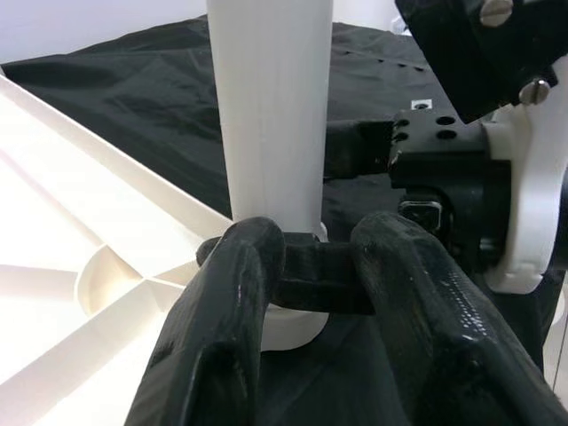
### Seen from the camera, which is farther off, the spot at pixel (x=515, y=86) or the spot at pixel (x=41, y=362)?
the spot at pixel (x=41, y=362)

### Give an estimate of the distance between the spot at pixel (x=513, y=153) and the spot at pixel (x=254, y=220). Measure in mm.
~72 millimeters

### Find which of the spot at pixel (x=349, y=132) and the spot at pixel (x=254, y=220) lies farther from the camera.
the spot at pixel (x=349, y=132)

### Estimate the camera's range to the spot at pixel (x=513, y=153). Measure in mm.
~96 millimeters

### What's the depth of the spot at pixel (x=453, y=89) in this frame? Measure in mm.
~92 millimeters

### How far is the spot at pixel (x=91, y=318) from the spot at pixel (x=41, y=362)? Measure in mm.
~19 millimeters

